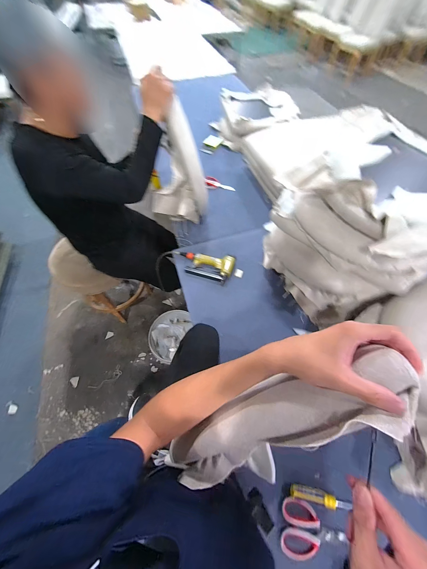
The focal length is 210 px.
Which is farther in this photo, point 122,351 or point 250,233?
point 122,351

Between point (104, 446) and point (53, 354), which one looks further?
point (53, 354)

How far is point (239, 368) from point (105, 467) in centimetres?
18.7

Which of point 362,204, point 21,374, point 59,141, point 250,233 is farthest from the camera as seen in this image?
point 21,374

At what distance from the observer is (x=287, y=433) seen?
0.883 ft

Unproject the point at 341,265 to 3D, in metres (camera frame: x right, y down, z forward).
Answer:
(0.387, -0.057, 0.647)

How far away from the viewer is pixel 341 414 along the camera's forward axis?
0.244 m

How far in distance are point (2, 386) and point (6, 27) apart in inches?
71.27

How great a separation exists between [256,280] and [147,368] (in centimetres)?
103.8

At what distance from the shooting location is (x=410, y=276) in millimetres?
579

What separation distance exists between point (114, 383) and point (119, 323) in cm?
41.2

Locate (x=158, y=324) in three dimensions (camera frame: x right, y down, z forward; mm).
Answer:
(-325, 237, 1271)

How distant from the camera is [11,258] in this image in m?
1.822

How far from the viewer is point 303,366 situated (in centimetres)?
24.9

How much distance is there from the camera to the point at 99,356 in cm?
149.2

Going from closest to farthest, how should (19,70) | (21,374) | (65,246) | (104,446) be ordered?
1. (104,446)
2. (19,70)
3. (65,246)
4. (21,374)

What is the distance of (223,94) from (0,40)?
136.6 cm

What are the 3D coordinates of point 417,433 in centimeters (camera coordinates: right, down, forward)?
(51.5, 37.7, 53.9)

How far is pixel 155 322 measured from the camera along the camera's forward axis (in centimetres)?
127.6

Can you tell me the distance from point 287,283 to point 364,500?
0.603 meters

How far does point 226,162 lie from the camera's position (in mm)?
1400

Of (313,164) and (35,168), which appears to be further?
(35,168)

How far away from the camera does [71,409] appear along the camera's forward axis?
1321 mm
